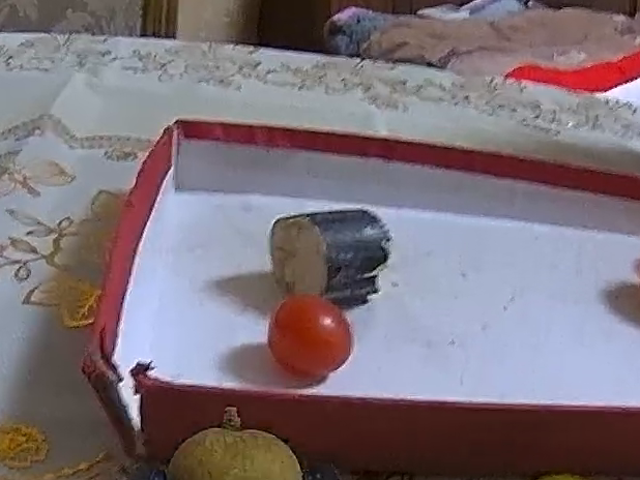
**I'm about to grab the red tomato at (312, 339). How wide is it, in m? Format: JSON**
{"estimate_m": 0.028}

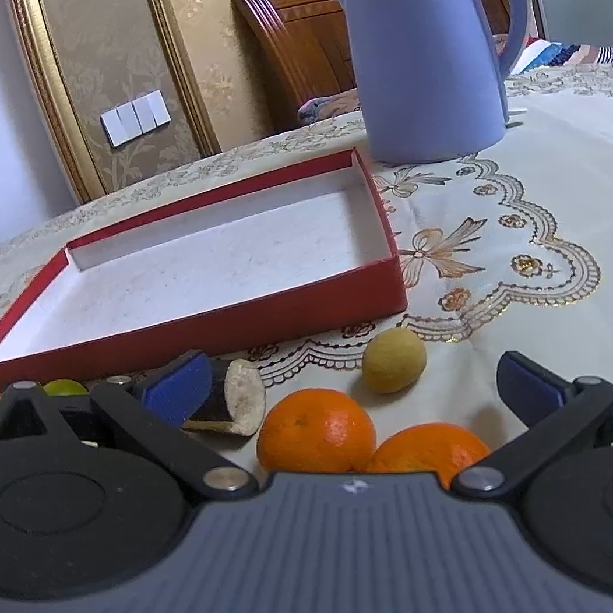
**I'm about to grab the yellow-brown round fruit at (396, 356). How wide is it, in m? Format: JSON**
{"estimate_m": 0.029}

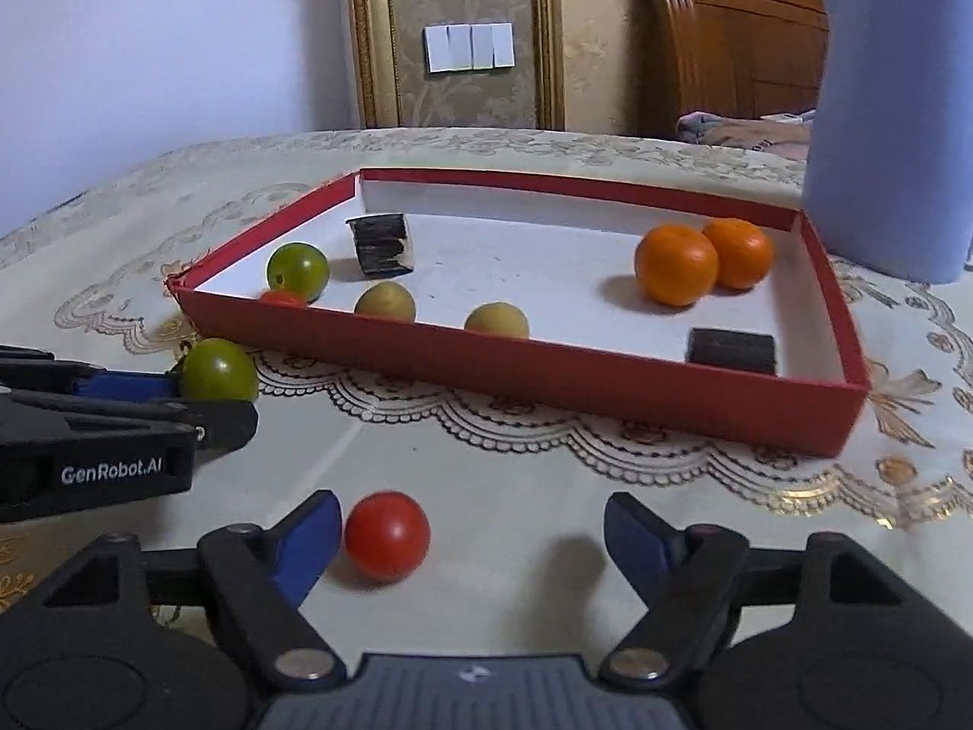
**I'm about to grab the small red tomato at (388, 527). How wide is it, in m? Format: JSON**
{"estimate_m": 0.025}

